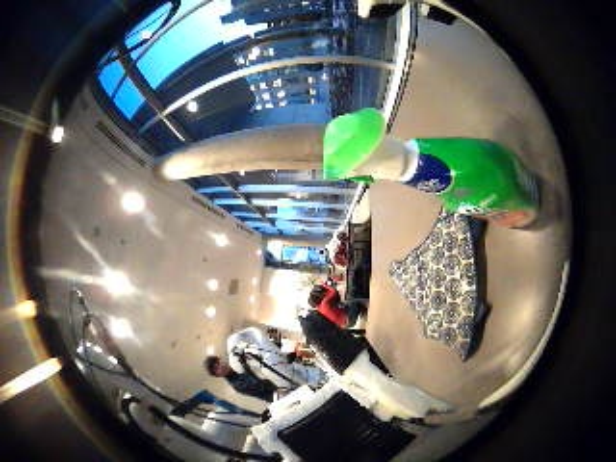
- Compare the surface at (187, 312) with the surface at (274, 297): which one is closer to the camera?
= surface at (187, 312)
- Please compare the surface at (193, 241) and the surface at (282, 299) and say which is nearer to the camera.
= surface at (193, 241)
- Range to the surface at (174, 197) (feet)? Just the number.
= 8.6
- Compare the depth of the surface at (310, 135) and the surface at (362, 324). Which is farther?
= surface at (362, 324)
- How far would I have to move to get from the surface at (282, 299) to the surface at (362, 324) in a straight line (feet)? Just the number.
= 16.1
